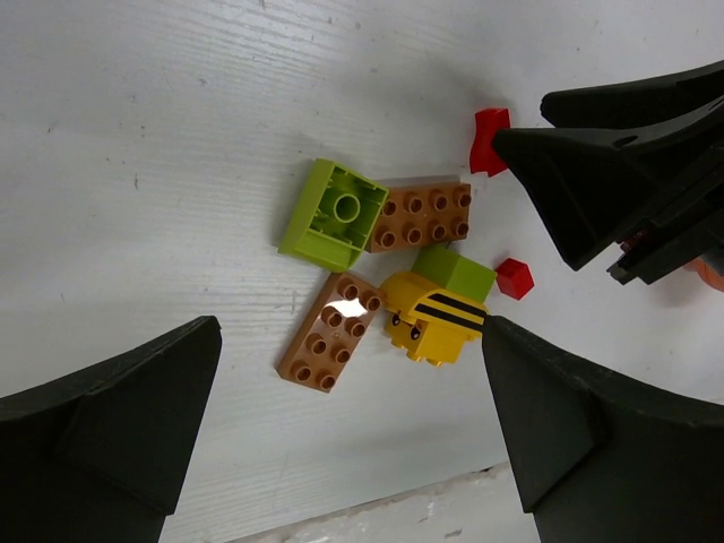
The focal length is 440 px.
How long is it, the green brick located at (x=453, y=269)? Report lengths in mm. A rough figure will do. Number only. 44
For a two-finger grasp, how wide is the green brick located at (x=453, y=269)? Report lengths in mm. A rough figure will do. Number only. 19
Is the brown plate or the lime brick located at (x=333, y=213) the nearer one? lime brick
